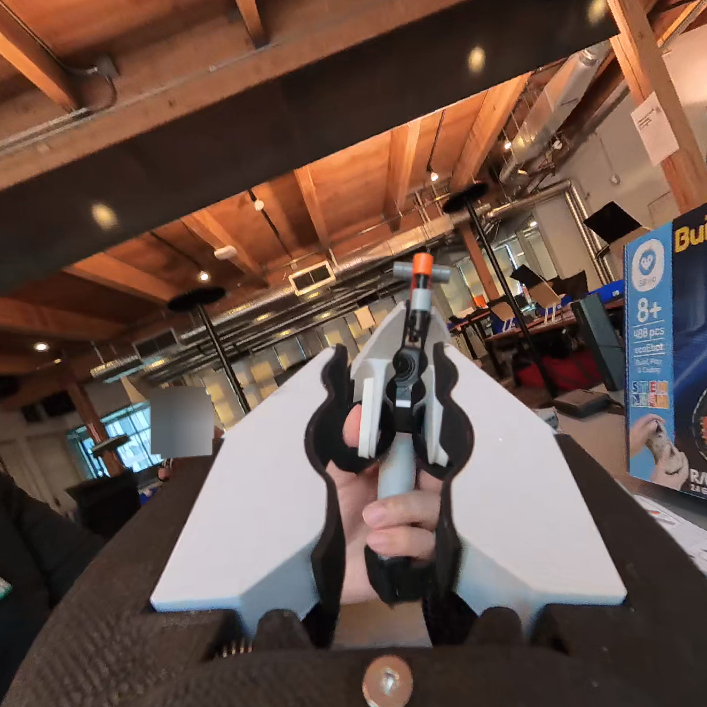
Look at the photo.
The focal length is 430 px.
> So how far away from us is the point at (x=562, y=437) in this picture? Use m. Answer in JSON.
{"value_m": 0.09}
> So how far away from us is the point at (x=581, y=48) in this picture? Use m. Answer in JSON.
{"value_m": 3.12}
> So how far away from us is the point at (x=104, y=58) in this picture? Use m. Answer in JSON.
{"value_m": 3.02}
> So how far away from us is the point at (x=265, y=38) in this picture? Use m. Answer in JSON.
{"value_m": 3.02}
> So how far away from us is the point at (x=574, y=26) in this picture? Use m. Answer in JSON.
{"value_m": 3.04}
